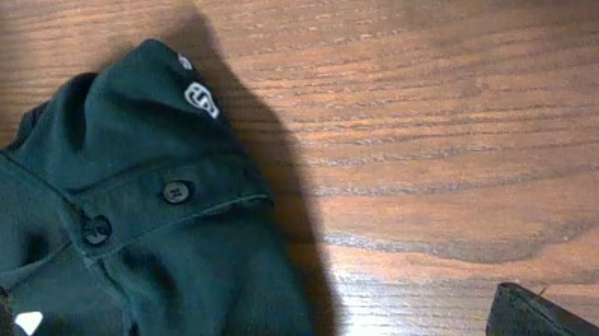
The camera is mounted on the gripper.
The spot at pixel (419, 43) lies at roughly 266 millimeters from the camera.
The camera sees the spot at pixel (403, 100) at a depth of 267 millimeters.
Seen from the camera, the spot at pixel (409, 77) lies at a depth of 267 millimeters.
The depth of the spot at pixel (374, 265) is 271 millimeters.
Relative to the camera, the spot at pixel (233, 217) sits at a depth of 258 millimeters.
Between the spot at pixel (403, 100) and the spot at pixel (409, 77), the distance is 12 millimeters.
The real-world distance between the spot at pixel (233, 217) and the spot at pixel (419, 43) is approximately 135 millimeters.
